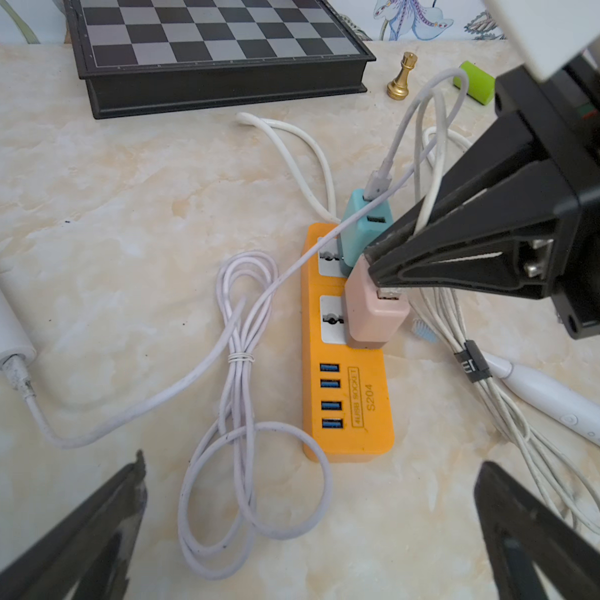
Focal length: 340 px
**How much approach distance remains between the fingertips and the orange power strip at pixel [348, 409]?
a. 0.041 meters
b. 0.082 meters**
b

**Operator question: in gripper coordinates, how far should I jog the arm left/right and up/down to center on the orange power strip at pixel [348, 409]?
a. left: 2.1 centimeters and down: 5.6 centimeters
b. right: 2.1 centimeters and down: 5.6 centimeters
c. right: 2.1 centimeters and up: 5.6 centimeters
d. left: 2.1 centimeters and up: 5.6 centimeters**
b

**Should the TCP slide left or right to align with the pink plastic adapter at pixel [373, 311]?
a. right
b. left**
a

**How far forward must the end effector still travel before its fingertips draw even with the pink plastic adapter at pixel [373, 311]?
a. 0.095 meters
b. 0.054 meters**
a

